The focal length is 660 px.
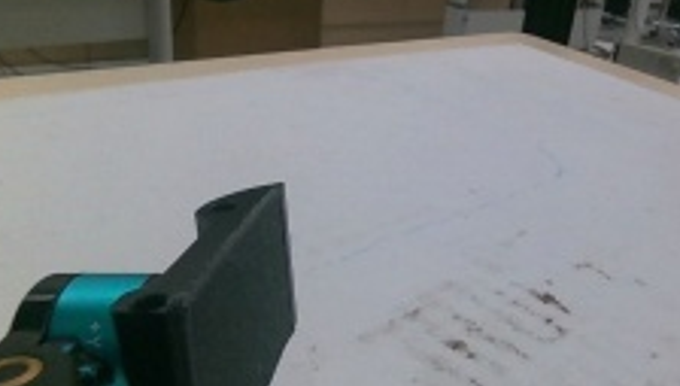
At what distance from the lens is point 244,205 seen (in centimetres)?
10.1

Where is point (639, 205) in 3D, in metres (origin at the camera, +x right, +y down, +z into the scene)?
(0.145, 0.006, 0.302)

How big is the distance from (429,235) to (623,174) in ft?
0.453

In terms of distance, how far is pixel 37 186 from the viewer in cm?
27.8

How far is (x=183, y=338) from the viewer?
74mm

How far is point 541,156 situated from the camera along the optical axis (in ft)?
1.140

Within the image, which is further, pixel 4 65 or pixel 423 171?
pixel 4 65

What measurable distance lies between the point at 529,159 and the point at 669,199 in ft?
0.244

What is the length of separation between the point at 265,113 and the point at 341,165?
7.1 cm

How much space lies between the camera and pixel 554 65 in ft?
1.722

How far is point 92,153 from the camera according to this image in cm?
30.8

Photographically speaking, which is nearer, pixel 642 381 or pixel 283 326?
pixel 283 326

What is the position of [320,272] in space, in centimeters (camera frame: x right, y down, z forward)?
(-0.6, 2.8, 23.5)

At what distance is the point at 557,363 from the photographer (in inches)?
7.69

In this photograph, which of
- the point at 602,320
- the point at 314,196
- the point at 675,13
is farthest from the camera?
the point at 675,13

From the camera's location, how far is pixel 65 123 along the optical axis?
13.19 inches

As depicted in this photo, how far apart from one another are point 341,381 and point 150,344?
119 millimetres

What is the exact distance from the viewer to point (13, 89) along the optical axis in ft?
1.217

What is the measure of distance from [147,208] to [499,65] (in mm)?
328

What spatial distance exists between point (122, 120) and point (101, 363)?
279 millimetres

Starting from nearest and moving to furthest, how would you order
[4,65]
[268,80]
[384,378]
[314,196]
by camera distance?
1. [384,378]
2. [314,196]
3. [268,80]
4. [4,65]

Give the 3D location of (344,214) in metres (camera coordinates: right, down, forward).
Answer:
(0.003, 0.009, 0.274)

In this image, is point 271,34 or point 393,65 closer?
point 393,65
